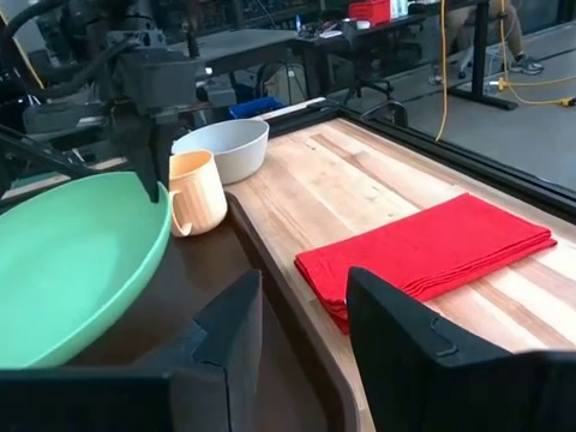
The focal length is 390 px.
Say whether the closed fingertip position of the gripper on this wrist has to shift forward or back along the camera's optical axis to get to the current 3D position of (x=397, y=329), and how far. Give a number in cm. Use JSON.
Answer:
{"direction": "back", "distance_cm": 3.9}

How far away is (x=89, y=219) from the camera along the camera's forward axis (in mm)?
389

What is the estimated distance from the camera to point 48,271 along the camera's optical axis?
349 mm

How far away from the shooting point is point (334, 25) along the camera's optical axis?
2452 mm

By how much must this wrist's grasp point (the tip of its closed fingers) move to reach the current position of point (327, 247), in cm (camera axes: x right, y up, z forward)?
(3.7, -1.5, 31.3)

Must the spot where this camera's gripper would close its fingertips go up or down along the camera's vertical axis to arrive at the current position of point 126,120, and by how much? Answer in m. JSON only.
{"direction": "up", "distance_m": 0.099}

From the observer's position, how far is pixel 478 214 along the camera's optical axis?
16.79 inches

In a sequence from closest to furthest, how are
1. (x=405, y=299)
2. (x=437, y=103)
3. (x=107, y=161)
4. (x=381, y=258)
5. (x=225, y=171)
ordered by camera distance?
1. (x=405, y=299)
2. (x=381, y=258)
3. (x=225, y=171)
4. (x=107, y=161)
5. (x=437, y=103)

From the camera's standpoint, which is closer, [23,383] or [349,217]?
[23,383]

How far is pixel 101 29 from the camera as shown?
303mm

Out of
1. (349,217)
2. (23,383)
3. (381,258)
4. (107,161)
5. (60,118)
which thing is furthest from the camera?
(107,161)

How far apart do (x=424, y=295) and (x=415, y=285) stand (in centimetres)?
1.2

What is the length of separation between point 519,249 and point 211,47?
1088 mm

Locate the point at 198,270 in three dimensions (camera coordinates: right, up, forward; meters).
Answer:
(-0.102, -0.062, 0.439)

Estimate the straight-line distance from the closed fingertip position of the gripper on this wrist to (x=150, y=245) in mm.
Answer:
256

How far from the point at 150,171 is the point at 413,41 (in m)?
3.80

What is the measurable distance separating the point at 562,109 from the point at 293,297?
10.352 feet

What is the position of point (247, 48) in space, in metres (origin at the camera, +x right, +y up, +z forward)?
(-0.111, 0.461, 1.067)

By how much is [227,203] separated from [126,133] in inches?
8.96

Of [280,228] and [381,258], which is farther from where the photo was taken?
[280,228]

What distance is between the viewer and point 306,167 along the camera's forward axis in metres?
0.63

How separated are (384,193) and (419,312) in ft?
1.50

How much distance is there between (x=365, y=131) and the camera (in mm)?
728

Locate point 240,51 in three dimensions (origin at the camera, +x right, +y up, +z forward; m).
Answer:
(-0.129, 0.447, 1.048)

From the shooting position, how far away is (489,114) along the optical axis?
2922mm

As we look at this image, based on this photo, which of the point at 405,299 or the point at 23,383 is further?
the point at 405,299

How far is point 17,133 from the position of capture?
0.68 m
